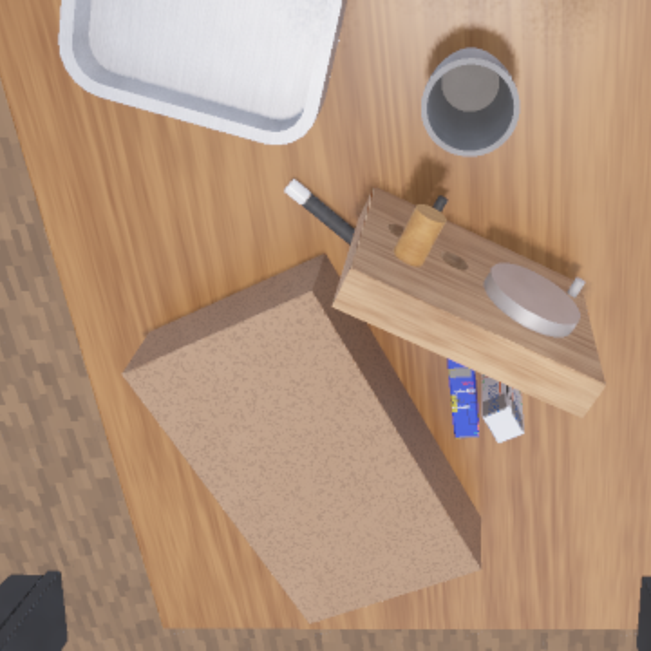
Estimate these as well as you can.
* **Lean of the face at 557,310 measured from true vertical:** 0°
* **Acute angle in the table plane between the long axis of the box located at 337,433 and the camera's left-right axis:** 61°
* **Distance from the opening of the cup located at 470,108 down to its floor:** 2.0 inches
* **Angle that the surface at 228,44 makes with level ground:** 0°
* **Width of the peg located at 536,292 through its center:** 2.1 inches
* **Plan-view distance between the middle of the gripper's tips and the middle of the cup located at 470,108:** 0.7 inches
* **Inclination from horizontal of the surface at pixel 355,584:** 0°
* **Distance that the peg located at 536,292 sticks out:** 0.3 inches
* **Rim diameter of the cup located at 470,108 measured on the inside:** 1.6 inches
